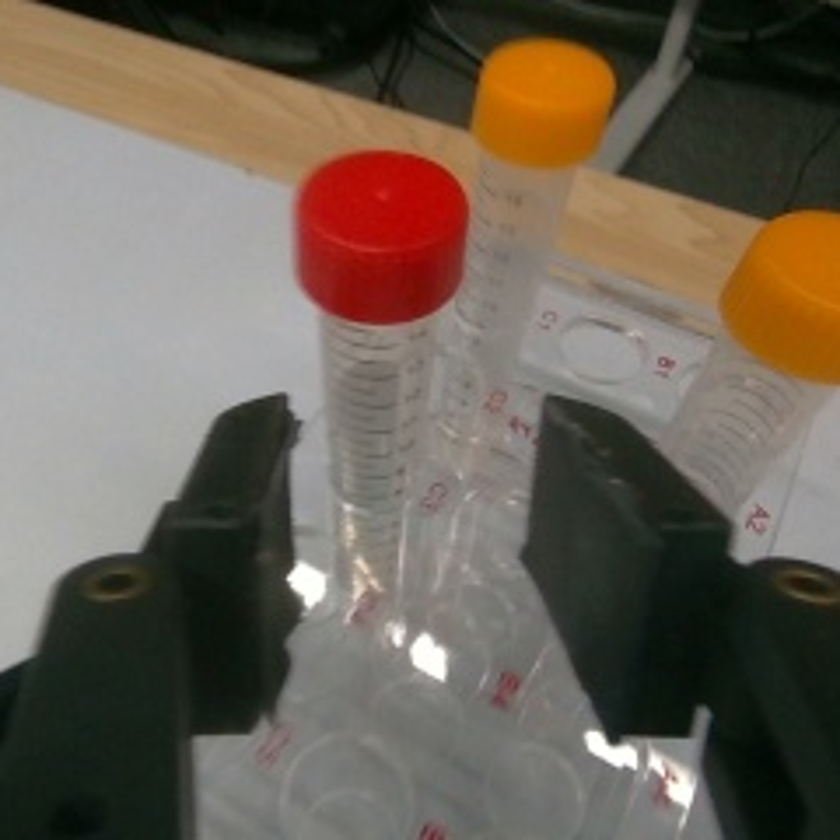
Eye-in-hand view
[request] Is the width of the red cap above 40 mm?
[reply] no
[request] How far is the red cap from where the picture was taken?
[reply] approx. 88 mm
